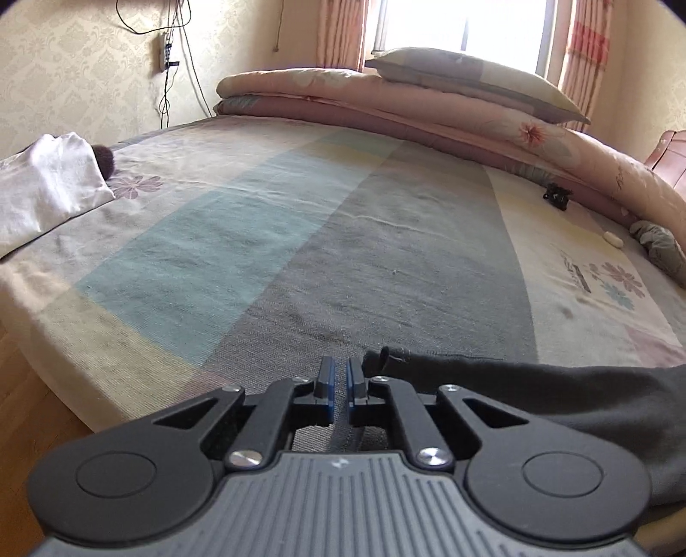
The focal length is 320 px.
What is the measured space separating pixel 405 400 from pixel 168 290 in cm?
22.6

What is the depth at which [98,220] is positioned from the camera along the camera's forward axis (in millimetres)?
317

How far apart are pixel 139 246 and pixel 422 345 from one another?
0.288 meters

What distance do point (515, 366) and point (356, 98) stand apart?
892 millimetres

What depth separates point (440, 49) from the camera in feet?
2.452

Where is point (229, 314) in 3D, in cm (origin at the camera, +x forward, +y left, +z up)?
(23.1, 8.3, -1.9)

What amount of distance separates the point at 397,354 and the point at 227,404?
0.131 metres

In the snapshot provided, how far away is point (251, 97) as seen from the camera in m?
0.936

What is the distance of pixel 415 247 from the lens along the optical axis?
343 mm

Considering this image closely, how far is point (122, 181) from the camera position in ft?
1.369

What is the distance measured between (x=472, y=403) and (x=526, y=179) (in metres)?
0.928

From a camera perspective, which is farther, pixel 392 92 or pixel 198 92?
pixel 198 92

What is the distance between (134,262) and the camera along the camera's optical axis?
0.863ft

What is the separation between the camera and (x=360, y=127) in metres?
0.867

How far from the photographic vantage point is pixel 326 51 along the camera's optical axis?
79.63 inches

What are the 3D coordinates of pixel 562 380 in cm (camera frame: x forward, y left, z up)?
(18.4, -16.1, -6.6)

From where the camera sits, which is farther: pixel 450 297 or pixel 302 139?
pixel 302 139

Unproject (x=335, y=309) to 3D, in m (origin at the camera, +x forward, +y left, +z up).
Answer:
(0.249, 0.003, -0.016)

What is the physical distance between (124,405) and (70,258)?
21.6 cm

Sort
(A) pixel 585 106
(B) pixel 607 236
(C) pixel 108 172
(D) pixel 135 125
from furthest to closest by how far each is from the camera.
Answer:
1. (A) pixel 585 106
2. (D) pixel 135 125
3. (B) pixel 607 236
4. (C) pixel 108 172

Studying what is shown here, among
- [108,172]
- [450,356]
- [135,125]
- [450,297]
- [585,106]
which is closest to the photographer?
[450,356]

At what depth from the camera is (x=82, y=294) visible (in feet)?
0.720

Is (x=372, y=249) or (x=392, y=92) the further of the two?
(x=392, y=92)
